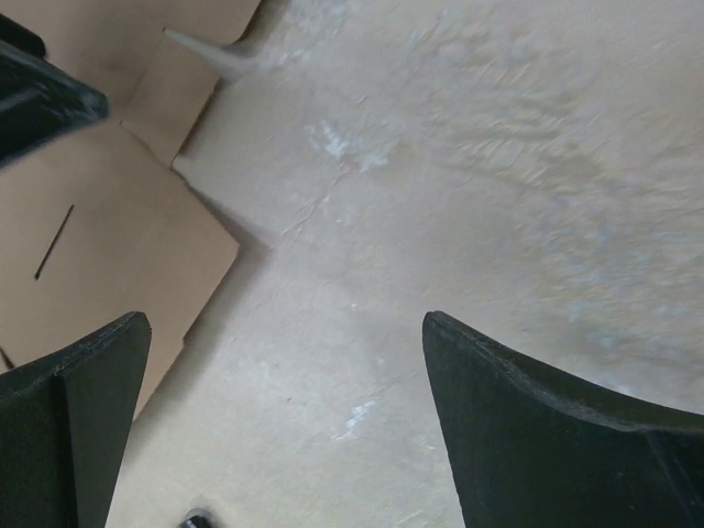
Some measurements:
Teleop check — nudging the hand 200 mm forward, would it still be short of the cardboard seen at (13, 261)? True or false?
Answer: false
Quick one: is the cardboard seen at (13, 261) leftward of the tool tip? True or false?
Answer: true
